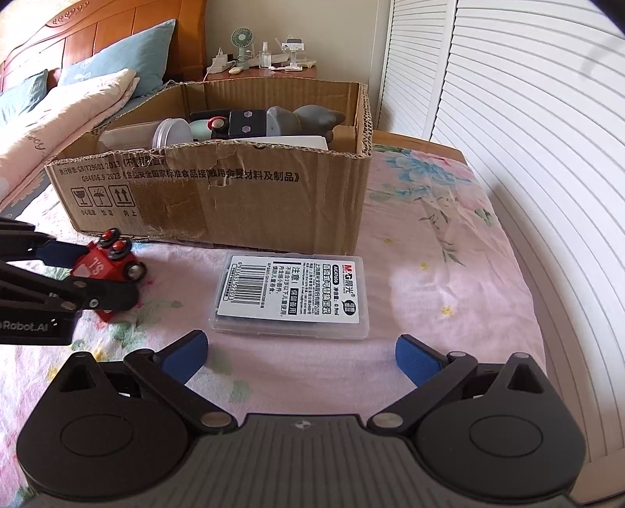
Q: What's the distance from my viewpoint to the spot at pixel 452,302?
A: 0.167 m, roughly.
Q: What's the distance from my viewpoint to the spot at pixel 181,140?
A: 0.219 m, roughly.
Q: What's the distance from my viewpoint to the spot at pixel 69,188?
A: 0.171 m, roughly.
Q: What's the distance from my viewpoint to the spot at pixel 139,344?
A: 0.147 m, roughly.
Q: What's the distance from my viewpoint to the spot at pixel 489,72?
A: 0.345 m, roughly.
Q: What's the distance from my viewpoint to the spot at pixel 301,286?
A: 0.166 m, roughly.
